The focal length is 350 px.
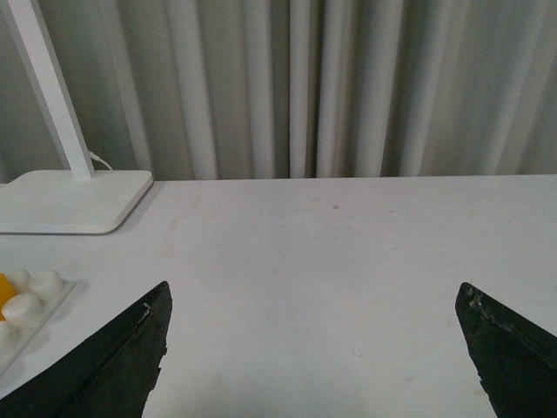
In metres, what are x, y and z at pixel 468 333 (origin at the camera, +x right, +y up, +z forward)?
(0.052, -0.033, 0.094)

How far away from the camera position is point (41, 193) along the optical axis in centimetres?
50.7

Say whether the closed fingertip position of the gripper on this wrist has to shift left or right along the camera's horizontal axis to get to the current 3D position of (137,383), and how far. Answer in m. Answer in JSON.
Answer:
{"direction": "left", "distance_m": 0.041}

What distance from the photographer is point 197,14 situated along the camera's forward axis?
1.588ft

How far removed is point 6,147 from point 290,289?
0.60 meters

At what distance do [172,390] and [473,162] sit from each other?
1.925 ft

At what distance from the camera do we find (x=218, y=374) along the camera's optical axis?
27.0 cm

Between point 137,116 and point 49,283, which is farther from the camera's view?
point 137,116

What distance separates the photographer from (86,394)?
0.204ft

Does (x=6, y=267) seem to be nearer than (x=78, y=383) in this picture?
No

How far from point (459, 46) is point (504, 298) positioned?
0.38 meters

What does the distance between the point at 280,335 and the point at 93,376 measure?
251 mm

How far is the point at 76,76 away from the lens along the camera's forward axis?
21.51 inches

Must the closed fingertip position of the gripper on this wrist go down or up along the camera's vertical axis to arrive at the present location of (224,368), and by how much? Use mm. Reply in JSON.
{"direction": "down", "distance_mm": 101}

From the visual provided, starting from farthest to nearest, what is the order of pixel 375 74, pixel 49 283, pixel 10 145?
pixel 10 145
pixel 375 74
pixel 49 283

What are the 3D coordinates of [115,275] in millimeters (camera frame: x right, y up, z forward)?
(-179, -68, 377)

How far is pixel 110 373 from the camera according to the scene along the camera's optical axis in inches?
2.72

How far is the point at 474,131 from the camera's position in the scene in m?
0.58

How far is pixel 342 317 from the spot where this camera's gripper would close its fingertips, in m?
0.24

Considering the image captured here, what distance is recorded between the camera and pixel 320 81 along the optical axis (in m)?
0.53

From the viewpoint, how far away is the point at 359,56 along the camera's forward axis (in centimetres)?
52.1

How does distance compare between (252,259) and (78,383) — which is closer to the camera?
(78,383)

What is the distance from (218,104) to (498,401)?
22.00 inches

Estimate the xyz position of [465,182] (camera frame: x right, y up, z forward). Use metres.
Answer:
(0.311, 0.051, 0.574)

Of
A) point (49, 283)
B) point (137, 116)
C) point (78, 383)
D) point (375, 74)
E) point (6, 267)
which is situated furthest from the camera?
point (137, 116)

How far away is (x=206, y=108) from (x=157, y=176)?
163 mm

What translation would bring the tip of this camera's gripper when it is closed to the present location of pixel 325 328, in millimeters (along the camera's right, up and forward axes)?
(34, -80, 206)
